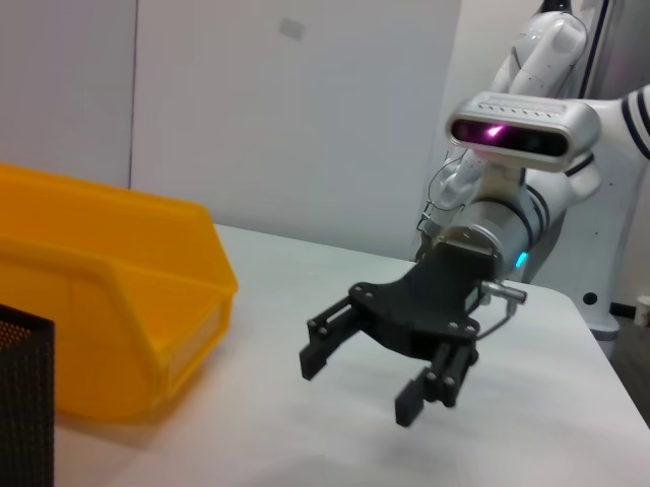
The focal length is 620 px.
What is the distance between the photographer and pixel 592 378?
573 millimetres

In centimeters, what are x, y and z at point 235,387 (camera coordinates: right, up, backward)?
(-6.3, -10.7, -47.1)

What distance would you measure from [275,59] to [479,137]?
0.453 metres

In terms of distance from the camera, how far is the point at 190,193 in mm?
874

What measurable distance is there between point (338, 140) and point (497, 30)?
1846 millimetres

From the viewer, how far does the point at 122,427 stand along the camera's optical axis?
1.337ft

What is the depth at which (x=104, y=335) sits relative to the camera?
1.232 feet

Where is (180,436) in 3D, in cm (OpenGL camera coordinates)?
(-9.0, -12.5, -40.6)

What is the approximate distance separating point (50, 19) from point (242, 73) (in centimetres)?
25.5

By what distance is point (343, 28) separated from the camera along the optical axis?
0.787m

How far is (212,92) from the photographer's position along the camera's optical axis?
0.826 metres

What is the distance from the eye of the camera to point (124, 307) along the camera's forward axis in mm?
363

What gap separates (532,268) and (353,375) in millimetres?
1723

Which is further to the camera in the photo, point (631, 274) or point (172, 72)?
point (631, 274)

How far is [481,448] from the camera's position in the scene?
0.443 metres

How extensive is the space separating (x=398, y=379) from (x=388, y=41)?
461mm

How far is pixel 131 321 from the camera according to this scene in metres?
0.365

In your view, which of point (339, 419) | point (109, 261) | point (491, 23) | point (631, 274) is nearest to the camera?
point (109, 261)

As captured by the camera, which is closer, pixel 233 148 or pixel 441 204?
pixel 233 148

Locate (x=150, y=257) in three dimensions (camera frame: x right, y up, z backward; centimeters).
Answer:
(-13.4, -0.9, -49.8)

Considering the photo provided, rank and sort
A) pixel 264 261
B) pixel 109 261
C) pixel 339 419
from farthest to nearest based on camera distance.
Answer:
1. pixel 264 261
2. pixel 339 419
3. pixel 109 261

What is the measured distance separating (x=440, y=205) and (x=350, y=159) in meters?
1.205

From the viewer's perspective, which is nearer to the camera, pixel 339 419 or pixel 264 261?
pixel 339 419
